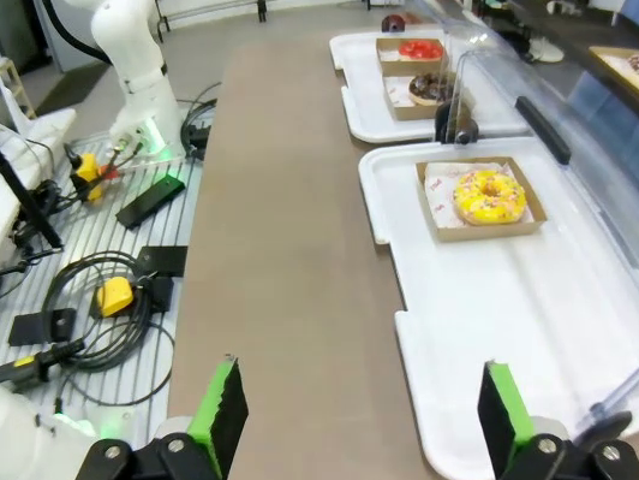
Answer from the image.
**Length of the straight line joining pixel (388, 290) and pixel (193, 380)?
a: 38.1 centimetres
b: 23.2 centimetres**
b

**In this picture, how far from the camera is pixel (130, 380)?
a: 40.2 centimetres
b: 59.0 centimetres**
b

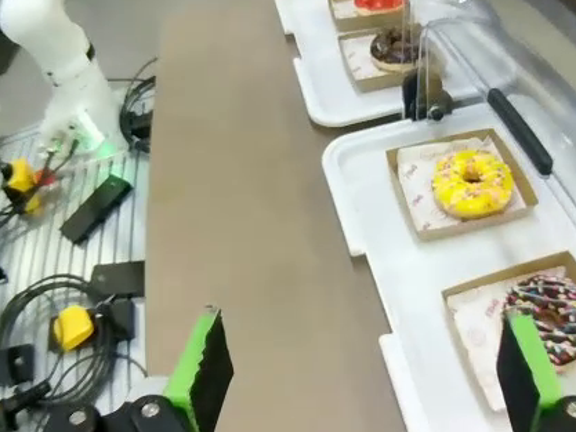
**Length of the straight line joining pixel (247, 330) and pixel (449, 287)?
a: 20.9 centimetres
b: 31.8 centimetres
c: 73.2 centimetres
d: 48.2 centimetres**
a

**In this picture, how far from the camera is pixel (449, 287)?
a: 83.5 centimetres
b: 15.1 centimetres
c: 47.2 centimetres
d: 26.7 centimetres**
c

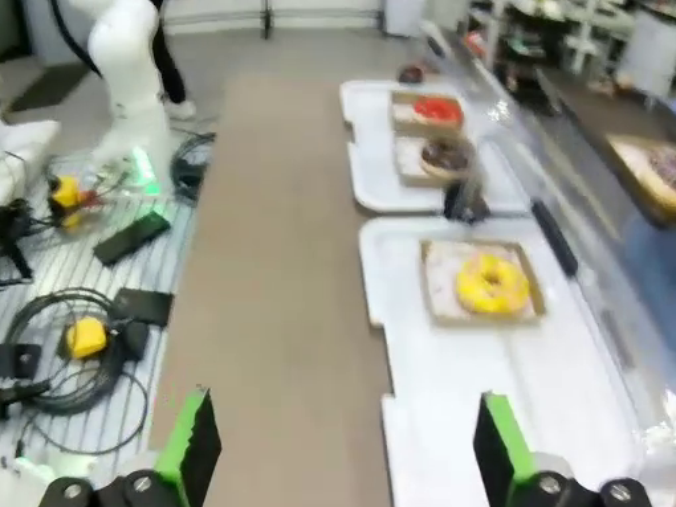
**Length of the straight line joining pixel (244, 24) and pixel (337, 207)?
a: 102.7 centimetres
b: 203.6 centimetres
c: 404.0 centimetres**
c

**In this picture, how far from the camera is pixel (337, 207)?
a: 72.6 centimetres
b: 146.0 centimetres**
a

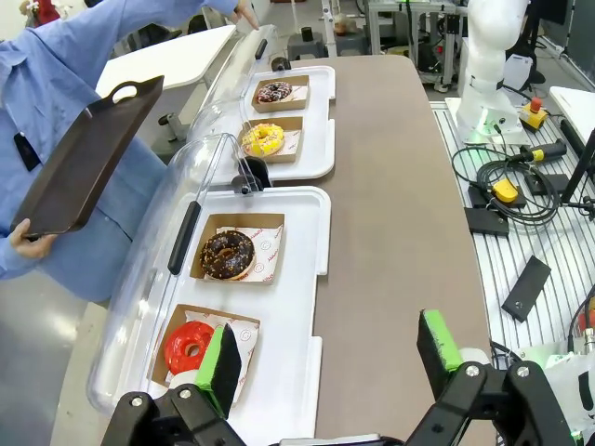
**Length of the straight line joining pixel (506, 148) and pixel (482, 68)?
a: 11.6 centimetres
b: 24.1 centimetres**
b

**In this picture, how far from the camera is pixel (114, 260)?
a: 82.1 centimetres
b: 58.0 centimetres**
b

